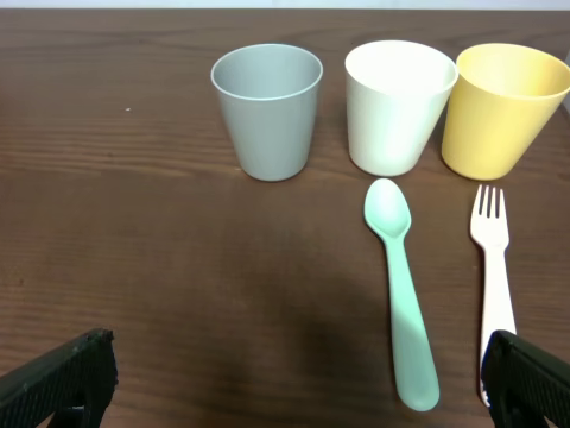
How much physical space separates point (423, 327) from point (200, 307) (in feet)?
0.442

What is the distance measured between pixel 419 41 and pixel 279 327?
409 millimetres

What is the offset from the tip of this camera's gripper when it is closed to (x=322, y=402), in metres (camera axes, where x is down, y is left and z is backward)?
(0.066, -0.019, -0.107)

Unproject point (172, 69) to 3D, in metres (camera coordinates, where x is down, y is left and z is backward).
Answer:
(-0.164, 0.127, -0.440)

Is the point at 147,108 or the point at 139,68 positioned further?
the point at 139,68

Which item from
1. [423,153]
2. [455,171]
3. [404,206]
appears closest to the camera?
[404,206]

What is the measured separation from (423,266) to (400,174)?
3.43 inches

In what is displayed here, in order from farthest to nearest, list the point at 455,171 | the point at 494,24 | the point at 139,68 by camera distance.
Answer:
the point at 494,24 → the point at 139,68 → the point at 455,171

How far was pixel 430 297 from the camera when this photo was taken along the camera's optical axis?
24.1cm

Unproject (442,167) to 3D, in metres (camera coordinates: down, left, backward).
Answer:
(-0.039, -0.132, -0.320)

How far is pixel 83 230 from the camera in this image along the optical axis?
11.25 inches

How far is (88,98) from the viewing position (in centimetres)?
40.6

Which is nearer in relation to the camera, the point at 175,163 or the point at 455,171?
the point at 455,171

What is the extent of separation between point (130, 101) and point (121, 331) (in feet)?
0.841

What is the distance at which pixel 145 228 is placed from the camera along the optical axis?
285mm

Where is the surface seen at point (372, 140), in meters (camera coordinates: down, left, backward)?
(-0.054, -0.064, -0.283)

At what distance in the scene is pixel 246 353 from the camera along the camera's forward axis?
0.221 m

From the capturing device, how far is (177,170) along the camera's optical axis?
0.327m

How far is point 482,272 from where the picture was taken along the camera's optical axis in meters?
0.251

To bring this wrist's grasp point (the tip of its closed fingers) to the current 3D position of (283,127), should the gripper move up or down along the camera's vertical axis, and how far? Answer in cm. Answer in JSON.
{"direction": "up", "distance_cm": 9.3}

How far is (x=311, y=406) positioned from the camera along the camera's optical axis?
201 millimetres

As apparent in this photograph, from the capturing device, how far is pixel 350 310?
23.7 centimetres

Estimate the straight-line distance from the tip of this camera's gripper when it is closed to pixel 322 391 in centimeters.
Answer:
12.8

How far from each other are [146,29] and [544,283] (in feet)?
1.741

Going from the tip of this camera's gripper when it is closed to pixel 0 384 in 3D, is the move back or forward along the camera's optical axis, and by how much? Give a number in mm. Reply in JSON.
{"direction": "back", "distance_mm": 29}

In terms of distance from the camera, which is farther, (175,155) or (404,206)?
(175,155)

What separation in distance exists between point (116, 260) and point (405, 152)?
0.727ft
